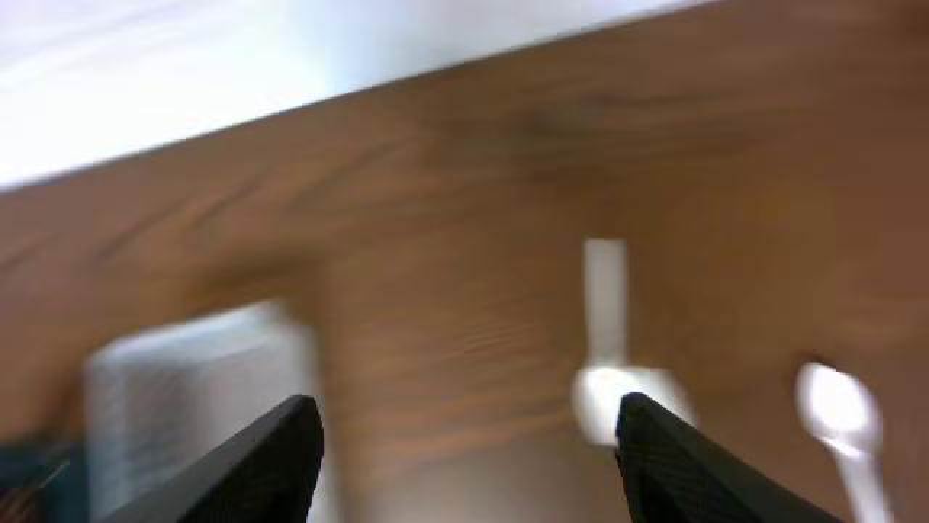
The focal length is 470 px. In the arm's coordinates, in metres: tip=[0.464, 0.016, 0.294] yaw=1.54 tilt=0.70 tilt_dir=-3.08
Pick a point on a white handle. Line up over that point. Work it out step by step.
White handle: pixel (604, 252)
Spot straight below the gripper: (488, 400)
Offset right in the picture ≈ 0.101 m
Offset up in the picture ≈ 0.124 m
Picture right, in the arm's axes = (cos(yaw), sin(yaw)) = (cos(1.54), sin(1.54)) = (0.031, 1.000)
Picture up, in the arm's axes = (-sin(yaw), cos(yaw)) = (-1.000, 0.031)
Move = offset right * picture right + offset up * picture up = 0.101 * (0.031, 1.000) + 0.124 * (-1.000, 0.031) = (-0.121, 0.105) m
New position = tip + move = (0.464, 0.016) + (-0.121, 0.105) = (0.343, 0.121) m
Distance to move = sqrt((-0.121)^2 + 0.105^2) = 0.160 m
Lined up already (within 0.02 m)? 0.160 >= 0.02, so no
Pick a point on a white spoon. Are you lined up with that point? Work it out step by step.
White spoon: pixel (839, 414)
Spot straight below the gripper: (488, 400)
Offset right in the picture ≈ 0.274 m
Offset up in the picture ≈ -0.009 m
Picture right, in the arm's axes = (cos(yaw), sin(yaw)) = (cos(1.54), sin(1.54)) = (0.031, 1.000)
Picture up, in the arm's axes = (-sin(yaw), cos(yaw)) = (-1.000, 0.031)
Move = offset right * picture right + offset up * picture up = 0.274 * (0.031, 1.000) + (-0.009) * (-1.000, 0.031) = (0.017, 0.274) m
New position = tip + move = (0.464, 0.016) + (0.017, 0.274) = (0.481, 0.290) m
Distance to move = sqrt(0.017^2 + 0.274^2) = 0.275 m
Lined up (within 0.02 m)? 0.275 >= 0.02, so no
